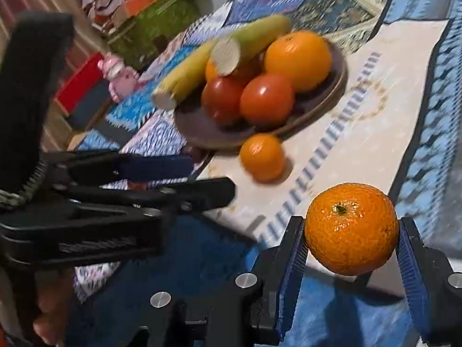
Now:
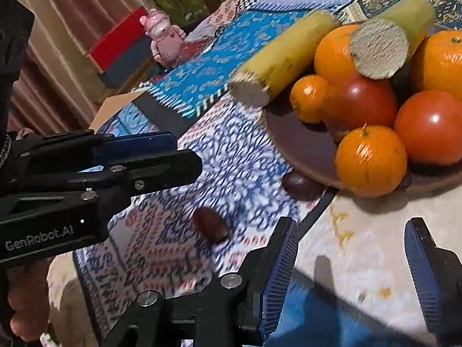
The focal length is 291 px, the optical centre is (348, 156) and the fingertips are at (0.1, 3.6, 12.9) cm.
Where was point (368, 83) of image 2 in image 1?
[223, 79]
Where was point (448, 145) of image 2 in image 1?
[271, 108]
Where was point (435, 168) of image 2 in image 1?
[268, 126]
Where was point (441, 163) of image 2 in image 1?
[266, 121]
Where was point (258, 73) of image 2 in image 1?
[167, 86]
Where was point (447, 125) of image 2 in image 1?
[269, 95]
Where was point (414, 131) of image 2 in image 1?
[247, 103]
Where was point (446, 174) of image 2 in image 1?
[277, 128]
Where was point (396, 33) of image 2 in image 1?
[233, 41]
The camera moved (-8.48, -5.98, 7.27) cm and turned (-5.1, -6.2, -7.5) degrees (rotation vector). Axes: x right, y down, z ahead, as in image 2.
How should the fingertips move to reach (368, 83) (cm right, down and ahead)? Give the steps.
Match in image 1: (223, 79)
Lens distortion: too large to triangulate
Estimated depth: about 16.5 cm
Right of the camera = (x - centre x) * depth / focal length = (368 - 348) * 16.5 / 291 = 1.1 cm
Down from the camera = (y - centre y) * depth / focal length = (83 - 156) * 16.5 / 291 = -4.1 cm
Offset = (right, down, depth) - fingertips = (1.1, -4.1, 16.5) - (0.1, 3.6, 12.9) = (1.0, -7.7, 3.6) cm
Between the fingers? no
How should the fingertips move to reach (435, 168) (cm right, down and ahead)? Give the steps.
Match in image 1: (268, 126)
Lens distortion: small
Without the rotation = (268, 126) rotated by (5.1, 6.2, 7.5) degrees = (306, 92)
Shift in x = 306 - 435 = -129 px
Pixels from centre = 306 - 348 = -42 px
Depth = (focal length * move right - pixels from centre * move ahead) / shift = (291 * (-8.48) - (-42) * 7.27) / (-129) = (-2467.68 - (-305.34)) / (-129) = -2162.34 / (-129) = 16.8 cm
Right of the camera = (x - centre x) * depth / focal length = (435 - 348) * 16.8 / 291 = 5.0 cm
Down from the camera = (y - centre y) * depth / focal length = (168 - 156) * 16.8 / 291 = 0.7 cm
Offset = (right, down, depth) - fingertips = (5.0, 0.7, 16.8) - (0.1, 3.6, 12.9) = (4.9, -2.9, 3.9) cm
Between the fingers? no
